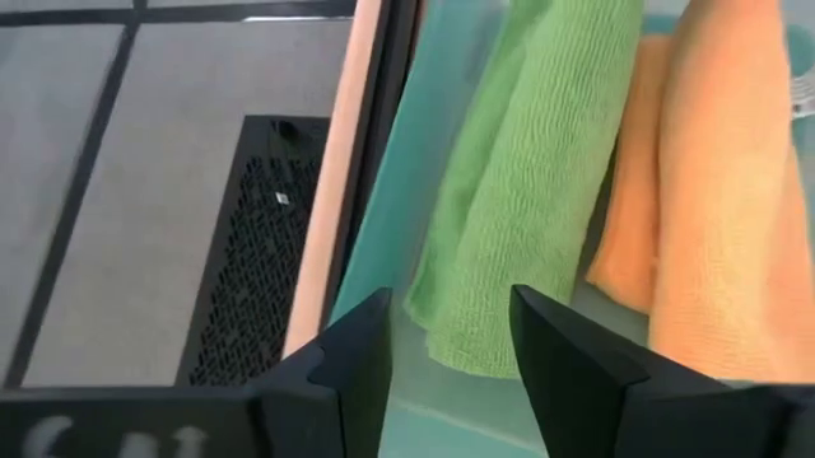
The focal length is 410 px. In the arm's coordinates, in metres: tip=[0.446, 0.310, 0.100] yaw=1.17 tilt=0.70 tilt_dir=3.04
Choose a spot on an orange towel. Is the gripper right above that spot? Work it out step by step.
Orange towel: at (731, 303)
Going straight down, the gripper lands at: (469, 322)
Gap right in the image ≈ 0.085 m
Gap up in the image ≈ 0.004 m
Image right, in the arm's axes = (cos(yaw), sin(yaw)) = (cos(1.17), sin(1.17)) = (0.390, 0.921)
Image up, in the arm's axes = (-sin(yaw), cos(yaw)) = (-0.921, 0.390)
Move = gap right * image right + gap up * image up = 0.085 * (0.390, 0.921) + 0.004 * (-0.921, 0.390) = (0.029, 0.080) m
New position = tip + move = (0.446, 0.310) + (0.029, 0.080) = (0.475, 0.390) m
Length of the move = sqrt(0.029^2 + 0.080^2) = 0.085 m
Lined up (within 0.02 m)? 0.085 >= 0.02, so no
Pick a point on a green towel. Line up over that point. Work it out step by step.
Green towel: at (530, 154)
Going straight down, the gripper lands at: (469, 322)
Gap right in the image ≈ 0.028 m
Gap up in the image ≈ 0.067 m
Image right, in the arm's axes = (cos(yaw), sin(yaw)) = (cos(1.17), sin(1.17)) = (0.390, 0.921)
Image up, in the arm's axes = (-sin(yaw), cos(yaw)) = (-0.921, 0.390)
Move = gap right * image right + gap up * image up = 0.028 * (0.390, 0.921) + 0.067 * (-0.921, 0.390) = (-0.051, 0.052) m
New position = tip + move = (0.446, 0.310) + (-0.051, 0.052) = (0.395, 0.362) m
Length of the move = sqrt((-0.051)^2 + 0.052^2) = 0.073 m
Lined up before the move (within 0.02 m)? 0.073 >= 0.02, so no
